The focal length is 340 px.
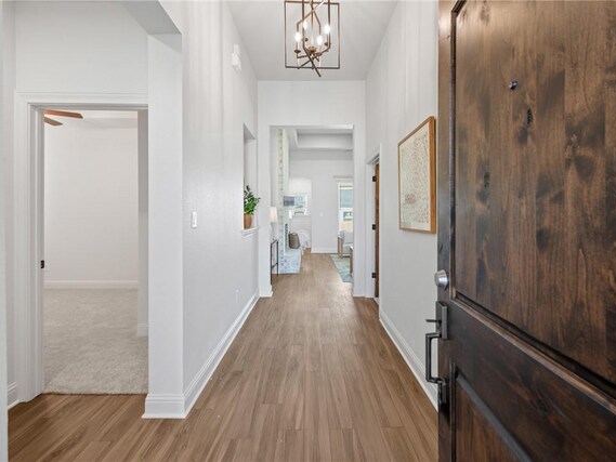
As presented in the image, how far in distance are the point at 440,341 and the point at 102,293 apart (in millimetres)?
5842

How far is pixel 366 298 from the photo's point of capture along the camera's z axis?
191 inches

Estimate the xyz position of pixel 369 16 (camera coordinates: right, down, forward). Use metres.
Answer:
(0.61, -2.12, 3.32)

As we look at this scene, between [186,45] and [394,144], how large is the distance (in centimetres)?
200

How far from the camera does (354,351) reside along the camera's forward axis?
9.82 ft

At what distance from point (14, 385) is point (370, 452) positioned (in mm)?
2263

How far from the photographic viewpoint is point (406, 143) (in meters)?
2.76

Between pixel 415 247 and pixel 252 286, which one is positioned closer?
pixel 415 247

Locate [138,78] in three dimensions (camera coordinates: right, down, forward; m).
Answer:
(-1.20, -1.08, 2.39)

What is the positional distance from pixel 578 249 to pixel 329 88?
190 inches

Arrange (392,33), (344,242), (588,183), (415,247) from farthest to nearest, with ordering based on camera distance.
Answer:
(344,242) > (392,33) > (415,247) > (588,183)

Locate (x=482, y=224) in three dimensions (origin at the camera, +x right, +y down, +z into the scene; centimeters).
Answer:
(41, -2, 79)

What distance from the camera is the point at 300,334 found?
3.39 metres

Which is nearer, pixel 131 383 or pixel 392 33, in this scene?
pixel 131 383

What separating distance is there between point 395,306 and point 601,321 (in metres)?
2.83

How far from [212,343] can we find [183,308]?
757 mm

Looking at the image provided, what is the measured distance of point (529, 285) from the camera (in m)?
0.62

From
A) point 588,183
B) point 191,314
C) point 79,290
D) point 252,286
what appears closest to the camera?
point 588,183

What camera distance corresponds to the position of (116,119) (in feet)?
18.7

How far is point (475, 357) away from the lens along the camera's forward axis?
80 centimetres

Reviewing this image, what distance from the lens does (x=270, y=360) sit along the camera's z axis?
2789 millimetres

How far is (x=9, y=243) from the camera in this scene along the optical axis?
2170 mm
